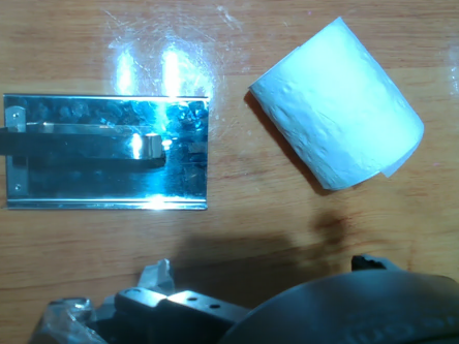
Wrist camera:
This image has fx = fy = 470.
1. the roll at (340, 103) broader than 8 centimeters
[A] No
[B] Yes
B
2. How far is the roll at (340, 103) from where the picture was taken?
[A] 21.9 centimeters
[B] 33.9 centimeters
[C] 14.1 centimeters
B
